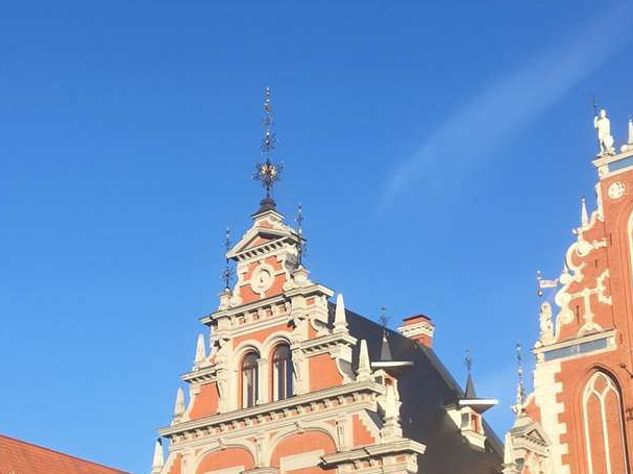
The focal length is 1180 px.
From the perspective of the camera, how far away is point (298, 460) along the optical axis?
30991 mm

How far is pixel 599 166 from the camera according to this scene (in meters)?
32.5

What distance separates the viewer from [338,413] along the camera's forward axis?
3067 centimetres

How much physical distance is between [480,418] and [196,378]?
8722 mm

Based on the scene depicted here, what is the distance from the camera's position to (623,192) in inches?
1250

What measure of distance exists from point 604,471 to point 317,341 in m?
8.13

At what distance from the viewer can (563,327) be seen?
1233 inches

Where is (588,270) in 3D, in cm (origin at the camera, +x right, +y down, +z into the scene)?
(722, 92, 3162)

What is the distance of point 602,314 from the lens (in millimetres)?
30889

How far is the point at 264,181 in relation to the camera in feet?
117

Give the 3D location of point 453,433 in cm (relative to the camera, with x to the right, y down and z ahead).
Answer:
(397, 574, 3411)

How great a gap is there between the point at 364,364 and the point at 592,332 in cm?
596

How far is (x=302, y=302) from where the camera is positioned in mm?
32559

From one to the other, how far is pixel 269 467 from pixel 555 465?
749 cm

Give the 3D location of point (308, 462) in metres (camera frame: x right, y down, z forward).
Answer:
(-0.22, 5.95, 30.78)

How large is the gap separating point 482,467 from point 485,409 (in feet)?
12.4

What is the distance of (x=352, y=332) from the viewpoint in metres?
34.5
